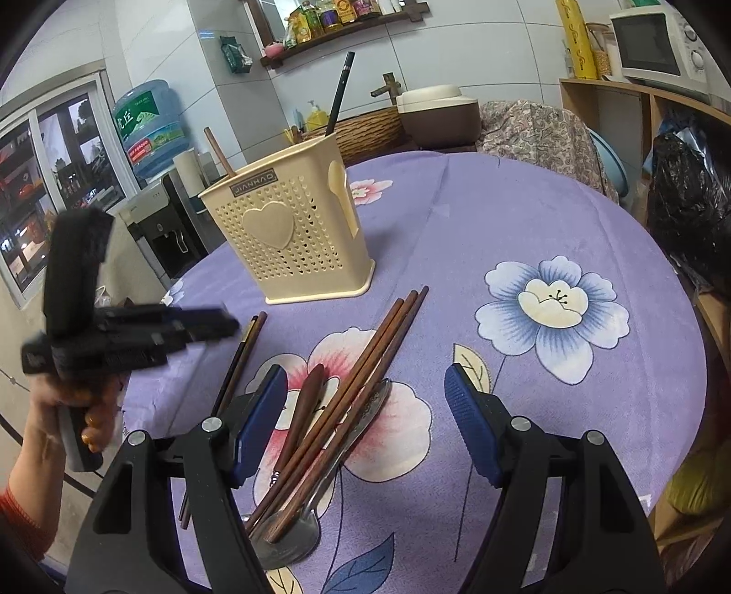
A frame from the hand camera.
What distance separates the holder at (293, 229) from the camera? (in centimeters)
I'd estimate 24.9 cm.
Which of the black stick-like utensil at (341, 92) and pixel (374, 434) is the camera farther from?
It's the black stick-like utensil at (341, 92).
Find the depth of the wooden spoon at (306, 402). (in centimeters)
About 19.7 cm from the camera.
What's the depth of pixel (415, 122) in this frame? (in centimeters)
I'd estimate 66.1 cm.
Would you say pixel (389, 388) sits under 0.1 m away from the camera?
no
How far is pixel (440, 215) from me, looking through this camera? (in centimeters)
The depth is 36.8 cm.
